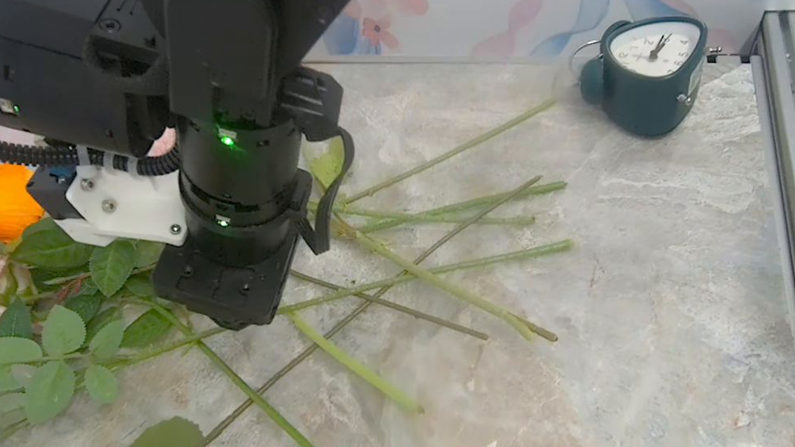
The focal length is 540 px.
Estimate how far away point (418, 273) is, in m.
0.417
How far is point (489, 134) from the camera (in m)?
0.498
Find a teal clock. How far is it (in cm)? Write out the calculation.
Location: (642, 72)
Opposite edges: (587, 62), (699, 82)
Size in pixels = √((699 − 587)² + (82 − 62)²) = 114 px
True size ≈ 9.1 cm
Distance from the camera = focal length × true size / size in pixels = 540 × 9.1 / 114 = 43.1 cm
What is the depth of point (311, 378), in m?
0.393
